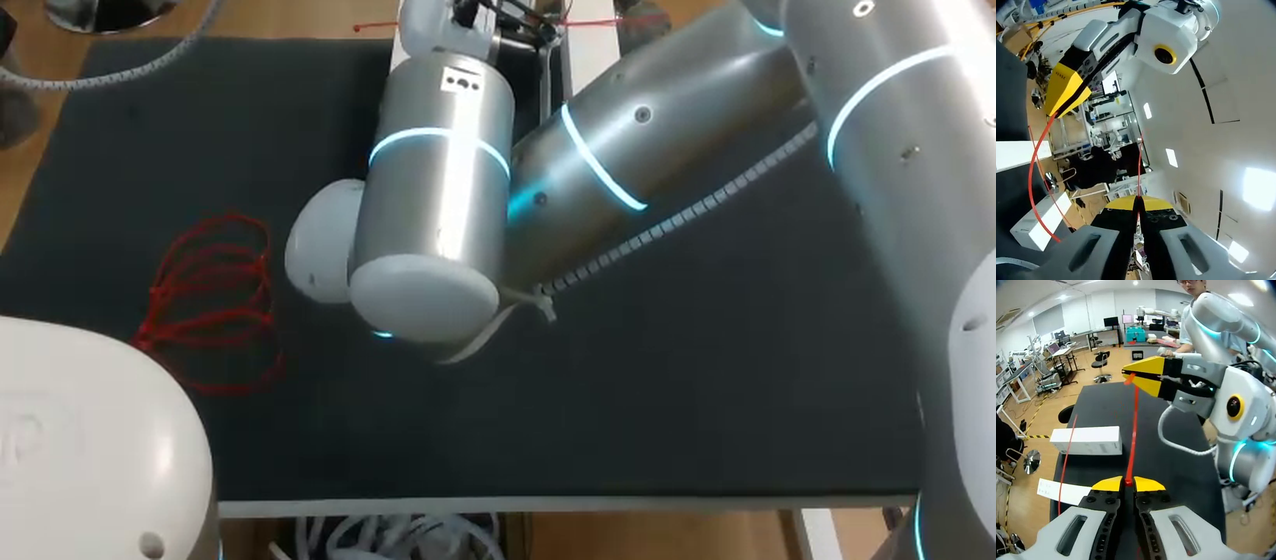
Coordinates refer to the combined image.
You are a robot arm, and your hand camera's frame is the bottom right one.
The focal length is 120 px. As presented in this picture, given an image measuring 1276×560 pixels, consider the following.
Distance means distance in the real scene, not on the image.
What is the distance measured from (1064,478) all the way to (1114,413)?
39.7 cm

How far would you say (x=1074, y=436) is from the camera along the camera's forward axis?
408mm

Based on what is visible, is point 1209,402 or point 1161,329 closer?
point 1209,402

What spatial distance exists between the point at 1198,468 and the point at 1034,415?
8.436 ft

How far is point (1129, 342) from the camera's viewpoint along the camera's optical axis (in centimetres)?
156.8

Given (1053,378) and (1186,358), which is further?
(1053,378)

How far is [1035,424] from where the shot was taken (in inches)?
63.58

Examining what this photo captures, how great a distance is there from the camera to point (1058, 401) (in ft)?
6.48

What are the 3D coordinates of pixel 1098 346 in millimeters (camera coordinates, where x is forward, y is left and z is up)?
(3906, 1352, 2767)

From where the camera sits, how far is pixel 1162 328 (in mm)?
2859

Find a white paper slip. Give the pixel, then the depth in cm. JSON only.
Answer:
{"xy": [1061, 490], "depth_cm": 27.4}

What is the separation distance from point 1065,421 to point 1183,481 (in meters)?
0.92

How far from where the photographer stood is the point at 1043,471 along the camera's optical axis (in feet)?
3.67

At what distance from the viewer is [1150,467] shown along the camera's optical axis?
443 mm

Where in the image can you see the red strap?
(1134,432)

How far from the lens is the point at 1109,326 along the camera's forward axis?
136.24 inches

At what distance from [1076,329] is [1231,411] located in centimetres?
567.4

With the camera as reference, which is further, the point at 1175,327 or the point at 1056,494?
the point at 1175,327

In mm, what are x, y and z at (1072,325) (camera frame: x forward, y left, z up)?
(3416, 2519, 3883)
